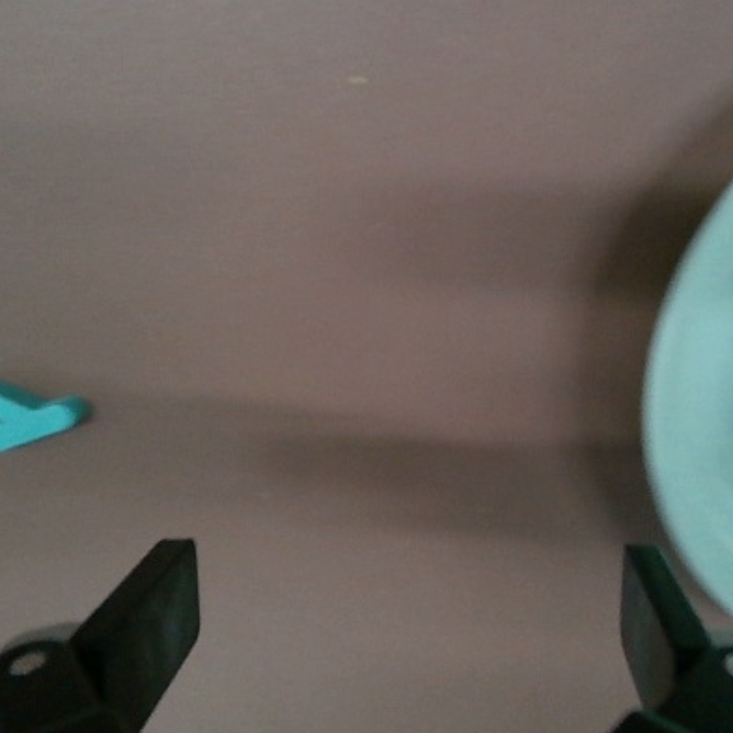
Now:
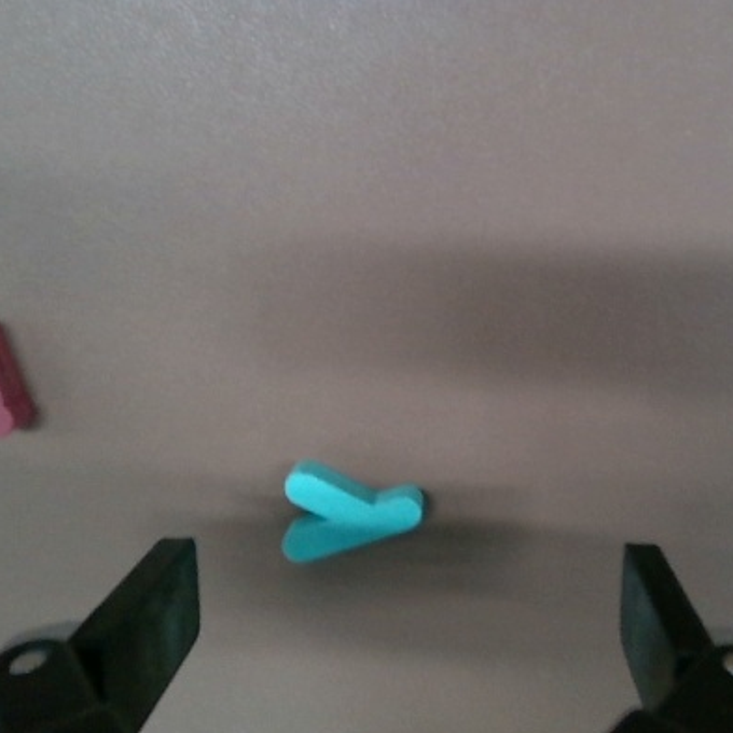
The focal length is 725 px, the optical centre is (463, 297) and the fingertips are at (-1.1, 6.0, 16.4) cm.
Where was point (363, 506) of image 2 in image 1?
[26, 412]
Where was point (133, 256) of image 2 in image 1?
out of view
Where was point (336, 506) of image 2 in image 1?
[7, 412]
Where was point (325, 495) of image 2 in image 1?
out of view
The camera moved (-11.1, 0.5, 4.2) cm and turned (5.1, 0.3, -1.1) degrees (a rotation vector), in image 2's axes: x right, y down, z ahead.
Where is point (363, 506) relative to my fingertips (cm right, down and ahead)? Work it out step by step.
Match in image 1: (26, 412)
Lens distortion: small
With the camera's turn undone = (26, 412) rotated by (-5.1, -0.3, 1.1) degrees = (10, 471)
Shift in x = 10 - 363 = -353 px
Pixels from centre = 10 - 463 = -453 px
Depth = (focal length · move right - pixels from centre · move ahead) / shift = (725 · (-11.1) - (-453) · 4.2) / (-353) = (-8047.5 - (-1902.6)) / (-353) = -6144.9 / (-353) = 17.4 cm
Right of the camera = (x - centre x) · depth / focal length = (363 - 463) · 17.4 / 725 = -2.4 cm
Down from the camera = (y - centre y) · depth / focal length = (506 - 297) · 17.4 / 725 = 5.0 cm
Offset = (right, down, depth) - fingertips = (-2.4, 5.0, 17.4) - (-1.1, 6.0, 16.4) = (-1.3, -1.0, 1.0) cm
Between the fingers? maybe
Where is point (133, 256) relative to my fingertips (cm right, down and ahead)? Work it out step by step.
Match in image 1: out of view, so can't triangulate
Estimated depth ≈ 16.6 cm
Right of the camera = (x - centre x) · depth / focal length = (133 - 463) · 16.6 / 725 = -7.6 cm
Down from the camera = (y - centre y) · depth / focal length = (256 - 297) · 16.6 / 725 = -0.9 cm
Offset = (right, down, depth) - fingertips = (-7.6, -0.9, 16.6) - (-1.1, 6.0, 16.4) = (-6.5, -6.9, 0.2) cm
Between the fingers? no
